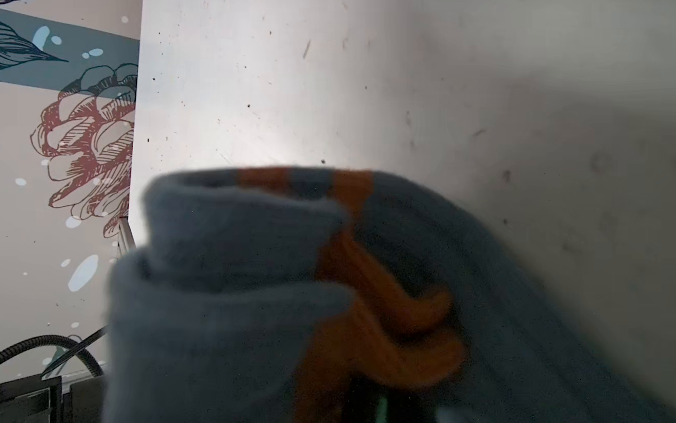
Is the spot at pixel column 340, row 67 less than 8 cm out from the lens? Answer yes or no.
No.
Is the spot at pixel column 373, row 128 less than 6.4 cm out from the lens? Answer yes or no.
No.
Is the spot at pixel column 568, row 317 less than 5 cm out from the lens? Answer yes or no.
No.
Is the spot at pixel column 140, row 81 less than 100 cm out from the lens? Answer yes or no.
Yes.
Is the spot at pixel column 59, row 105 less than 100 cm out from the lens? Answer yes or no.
Yes.
